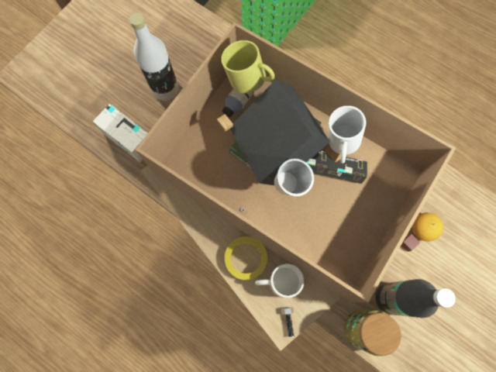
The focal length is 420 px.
Camera-to-box seen at column 277, row 132 range? (Unit: metres) Leave out the unit.
0.945
Which is nearest the camera out of the surface at column 221, row 129 and the cup seen at column 294, row 178?
cup seen at column 294, row 178
Work out how far the jar seen at column 373, row 332 is from the camera's viewpoint. (Unit: metres) Leave out the unit.
0.851
what's the real distance the cup seen at column 294, row 178 to the surface at column 205, row 130
(Unit: metres) Leave out the unit.
0.308
does the camera sit more than 2 meters from the surface at column 283, row 133
Reply YES or NO.
NO
Need depth of the surface at column 210, row 77 from the camera. (Unit: metres) Leave out the unit.
1.070
what depth is the surface at column 204, row 296 at
(Unit: metres) Leave out the unit.
1.917
